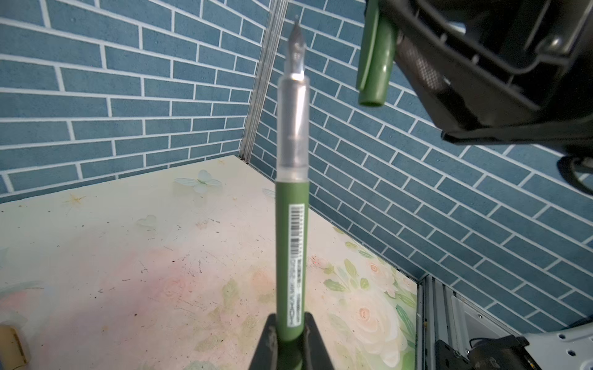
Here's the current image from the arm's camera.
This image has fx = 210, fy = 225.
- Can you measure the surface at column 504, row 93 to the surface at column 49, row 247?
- 53.0 cm
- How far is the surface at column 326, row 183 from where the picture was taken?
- 69.4 cm
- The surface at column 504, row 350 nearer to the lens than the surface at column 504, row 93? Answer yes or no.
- No
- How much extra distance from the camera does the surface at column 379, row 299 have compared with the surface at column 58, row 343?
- 23.0 cm
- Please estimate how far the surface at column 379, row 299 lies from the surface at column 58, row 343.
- 54.1 cm
